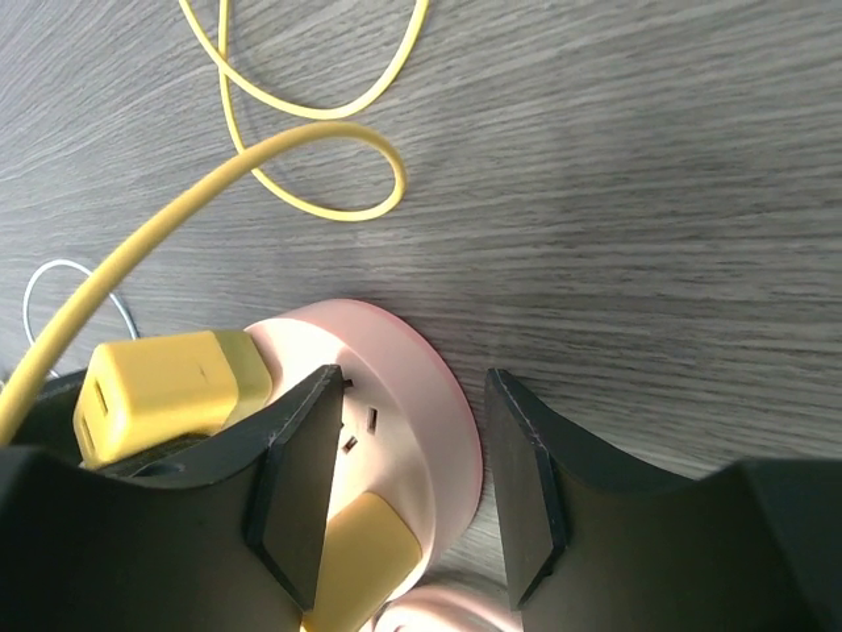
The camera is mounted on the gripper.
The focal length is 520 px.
**If the photo is rotated 90 degrees clockwise, which ends up farther right: the yellow charger block at pixel (372, 552) or the pink round socket?**
the pink round socket

**If the image were displayed upside down on a monitor, which of the pink round socket or the yellow charger block at pixel (372, 552) would a viewer see further down the screen?**
the pink round socket

